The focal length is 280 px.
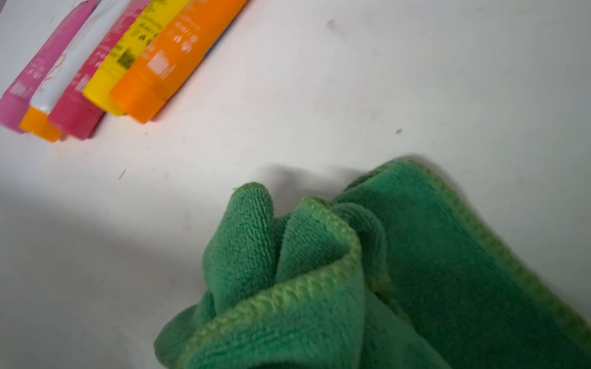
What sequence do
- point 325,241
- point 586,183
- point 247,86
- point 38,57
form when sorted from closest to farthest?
point 325,241 < point 586,183 < point 247,86 < point 38,57

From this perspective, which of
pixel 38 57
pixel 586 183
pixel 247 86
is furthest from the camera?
pixel 38 57

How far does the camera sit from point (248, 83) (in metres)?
0.131

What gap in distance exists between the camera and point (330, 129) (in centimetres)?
11.5

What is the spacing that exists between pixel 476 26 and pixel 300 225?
0.093m

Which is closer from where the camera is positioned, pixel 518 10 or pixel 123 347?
pixel 518 10

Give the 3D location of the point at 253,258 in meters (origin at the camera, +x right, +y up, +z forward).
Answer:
(-0.011, -0.018, 0.072)

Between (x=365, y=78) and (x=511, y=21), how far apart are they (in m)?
0.047

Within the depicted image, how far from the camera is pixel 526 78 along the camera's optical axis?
10.0 cm

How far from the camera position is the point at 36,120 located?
6.99 inches

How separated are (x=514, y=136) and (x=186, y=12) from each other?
153 mm

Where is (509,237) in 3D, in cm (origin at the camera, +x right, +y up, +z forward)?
(6.4, -1.5, 9.5)

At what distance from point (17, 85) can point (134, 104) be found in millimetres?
168

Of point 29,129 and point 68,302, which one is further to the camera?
point 29,129

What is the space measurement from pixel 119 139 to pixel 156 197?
0.050m

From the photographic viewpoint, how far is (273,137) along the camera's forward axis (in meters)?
0.122

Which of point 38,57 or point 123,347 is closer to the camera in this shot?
point 123,347

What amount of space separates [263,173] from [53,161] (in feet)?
0.551

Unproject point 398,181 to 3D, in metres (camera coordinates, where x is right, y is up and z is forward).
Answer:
(0.033, 0.001, 0.097)

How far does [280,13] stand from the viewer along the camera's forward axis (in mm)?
131

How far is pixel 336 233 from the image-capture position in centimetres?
6.9

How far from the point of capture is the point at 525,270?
8.5 cm

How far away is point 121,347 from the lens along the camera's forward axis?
133 millimetres
